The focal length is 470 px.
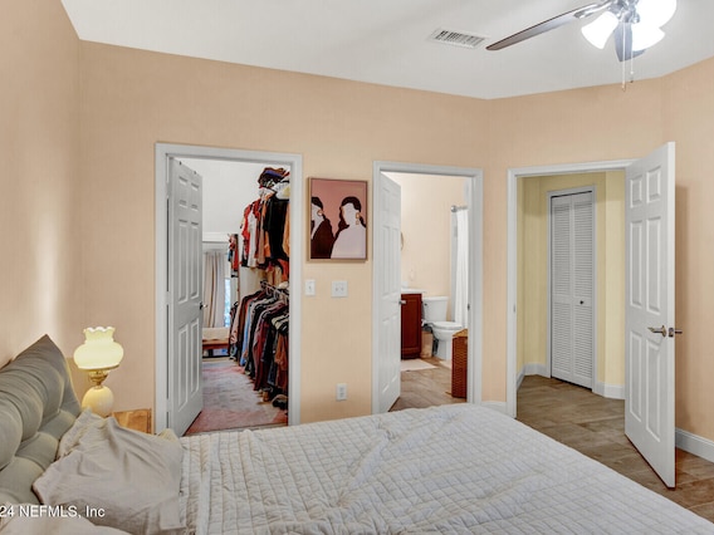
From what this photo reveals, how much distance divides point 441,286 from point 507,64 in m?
3.84

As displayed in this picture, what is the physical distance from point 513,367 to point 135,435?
10.1ft

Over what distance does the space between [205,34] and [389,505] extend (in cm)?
273

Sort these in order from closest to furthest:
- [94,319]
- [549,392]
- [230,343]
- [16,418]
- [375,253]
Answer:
1. [16,418]
2. [94,319]
3. [375,253]
4. [549,392]
5. [230,343]

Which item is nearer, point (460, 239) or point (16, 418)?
point (16, 418)

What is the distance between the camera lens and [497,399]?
3846mm

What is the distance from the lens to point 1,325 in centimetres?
169

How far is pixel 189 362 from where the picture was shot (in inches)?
143

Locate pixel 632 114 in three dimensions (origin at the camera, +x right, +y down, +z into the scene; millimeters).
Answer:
(2071, -1145, 3467)

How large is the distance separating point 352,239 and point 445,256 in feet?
11.2

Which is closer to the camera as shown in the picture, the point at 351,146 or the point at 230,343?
the point at 351,146

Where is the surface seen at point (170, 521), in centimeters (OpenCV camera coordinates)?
(-49, 67, 126)

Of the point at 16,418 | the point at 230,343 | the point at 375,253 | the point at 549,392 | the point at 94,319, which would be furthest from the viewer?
the point at 230,343

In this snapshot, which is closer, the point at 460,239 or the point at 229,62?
the point at 229,62

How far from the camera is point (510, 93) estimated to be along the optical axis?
3.71 meters

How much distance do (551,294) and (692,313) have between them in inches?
79.3

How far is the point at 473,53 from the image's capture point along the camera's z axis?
9.96 feet

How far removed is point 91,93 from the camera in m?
2.95

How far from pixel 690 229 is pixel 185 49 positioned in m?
3.60

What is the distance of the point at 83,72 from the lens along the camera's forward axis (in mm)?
2940

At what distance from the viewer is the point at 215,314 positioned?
21.6 ft

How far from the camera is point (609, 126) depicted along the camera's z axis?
353 cm

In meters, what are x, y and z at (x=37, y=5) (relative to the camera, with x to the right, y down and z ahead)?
(-1.41, -1.16, 2.12)
